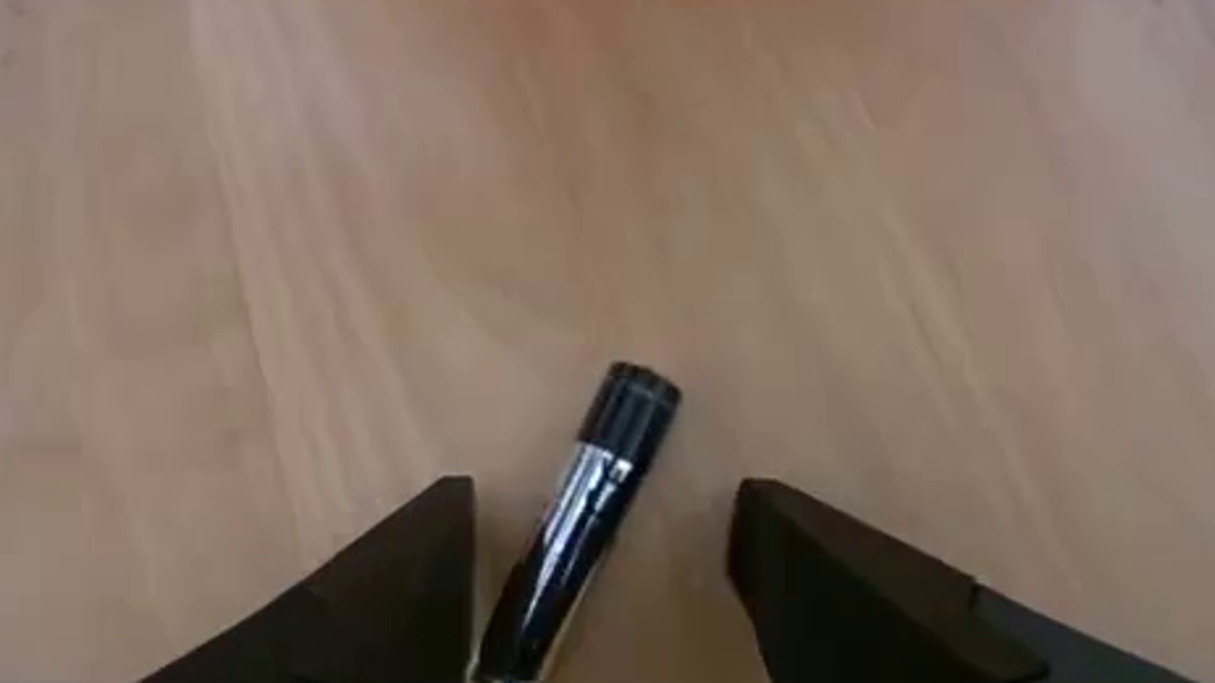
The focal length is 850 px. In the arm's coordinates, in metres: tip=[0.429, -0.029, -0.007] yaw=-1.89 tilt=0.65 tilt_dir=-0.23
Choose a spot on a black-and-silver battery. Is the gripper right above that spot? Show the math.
Black-and-silver battery: pixel (570, 529)
Spot straight below the gripper: (628, 511)
Gap right in the picture ~ -0.007 m
Gap up in the picture ~ -0.003 m
Picture right, in the arm's axes = (cos(yaw), sin(yaw)) = (cos(-1.89), sin(-1.89)) = (-0.314, -0.949)
Picture up, in the arm's axes = (-sin(yaw), cos(yaw)) = (0.949, -0.314)
Move = gap right * picture right + gap up * picture up = -0.007 * (-0.314, -0.949) + (-0.003) * (0.949, -0.314) = (-0.001, 0.008) m
Goal = tip + move = (0.429, -0.029) + (-0.001, 0.008) = (0.428, -0.021) m
Length of the move = sqrt((-0.001)**2 + 0.008**2) = 0.008 m
Lined up (within 0.02 m)? 0.008 < 0.02, so yes
